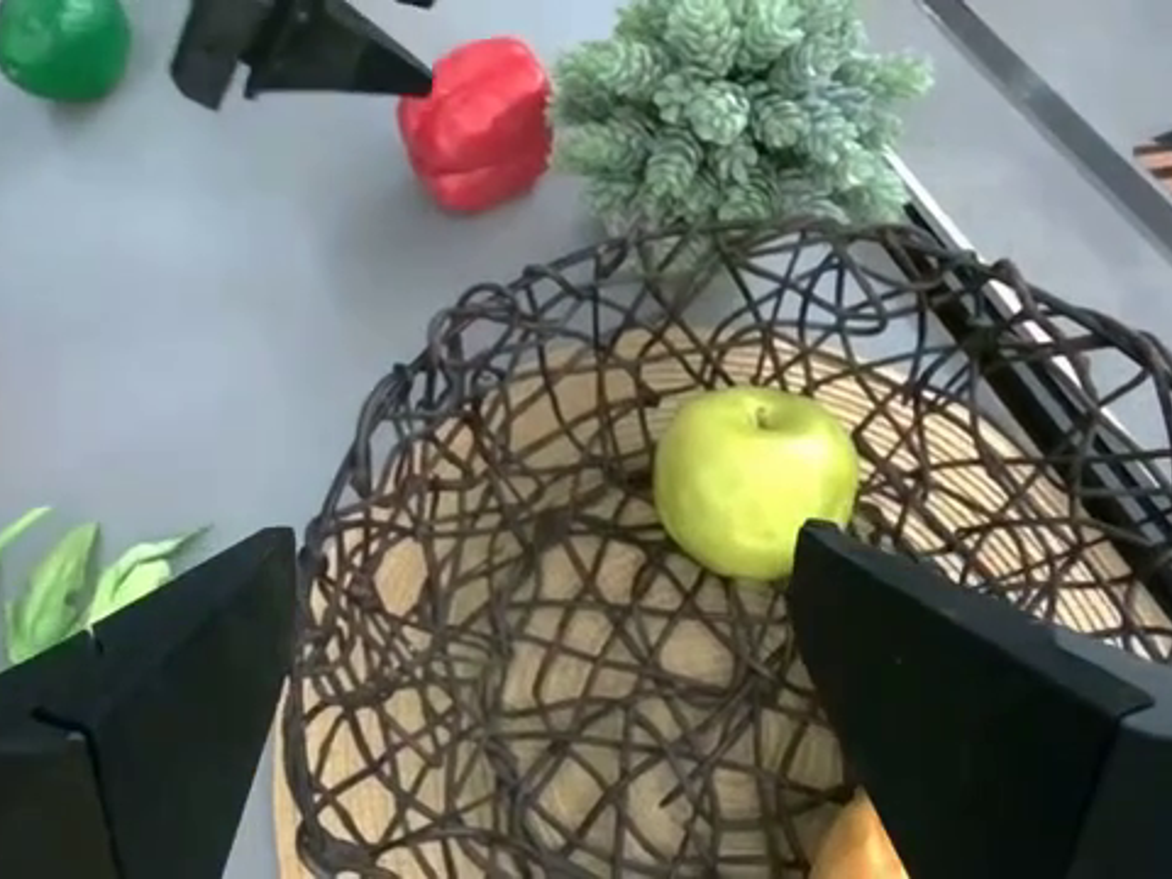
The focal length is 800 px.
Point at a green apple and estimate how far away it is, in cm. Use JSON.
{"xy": [758, 479], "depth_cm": 27.8}
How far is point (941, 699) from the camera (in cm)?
7.8
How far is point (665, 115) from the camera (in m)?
0.30
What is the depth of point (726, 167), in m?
0.30
